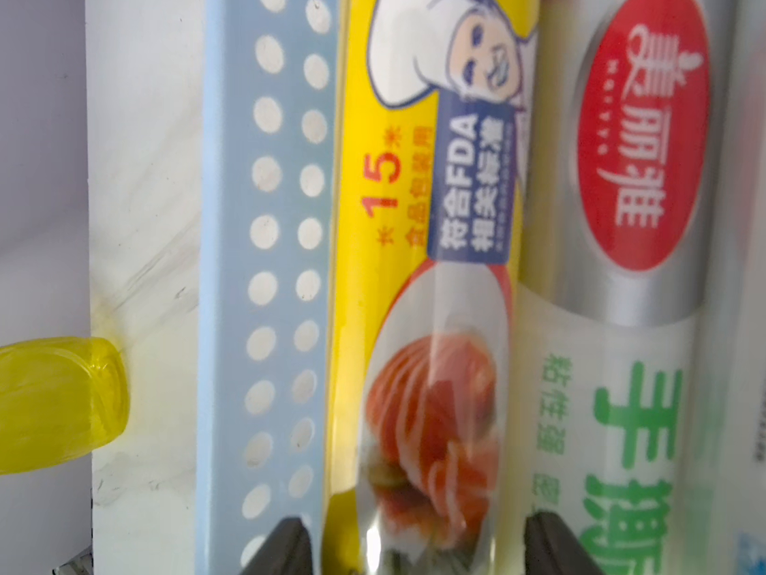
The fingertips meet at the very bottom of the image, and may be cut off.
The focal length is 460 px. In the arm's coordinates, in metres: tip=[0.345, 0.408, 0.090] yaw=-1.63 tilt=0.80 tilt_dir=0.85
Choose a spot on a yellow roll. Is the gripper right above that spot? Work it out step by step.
Yellow roll: at (433, 232)
Going straight down, the gripper lands at: (417, 541)
Error right in the image ≈ 0.012 m
Error up in the image ≈ 0.058 m
Image right, in the arm's axes = (cos(yaw), sin(yaw)) = (cos(-1.63), sin(-1.63)) = (-0.059, -0.998)
Image up, in the arm's axes = (-sin(yaw), cos(yaw)) = (0.998, -0.059)
Move = error right * image right + error up * image up = 0.012 * (-0.059, -0.998) + 0.058 * (0.998, -0.059) = (0.057, -0.015) m
New position = tip + move = (0.345, 0.408) + (0.057, -0.015) = (0.402, 0.393) m
Length of the move = sqrt(0.057^2 + (-0.015)^2) = 0.059 m
Lined up (within 0.02 m)? 0.059 >= 0.02, so no
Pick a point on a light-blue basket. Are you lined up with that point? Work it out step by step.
Light-blue basket: at (229, 232)
Going straight down, the gripper lands at: (417, 541)
Error right in the image ≈ -0.056 m
Error up in the image ≈ 0.062 m
Image right, in the arm's axes = (cos(yaw), sin(yaw)) = (cos(-1.63), sin(-1.63)) = (-0.059, -0.998)
Image up, in the arm's axes = (-sin(yaw), cos(yaw)) = (0.998, -0.059)
Move = error right * image right + error up * image up = -0.056 * (-0.059, -0.998) + 0.062 * (0.998, -0.059) = (0.065, 0.052) m
New position = tip + move = (0.345, 0.408) + (0.065, 0.052) = (0.410, 0.460) m
Length of the move = sqrt(0.065^2 + 0.052^2) = 0.083 m
Lined up (within 0.02 m)? 0.083 >= 0.02, so no
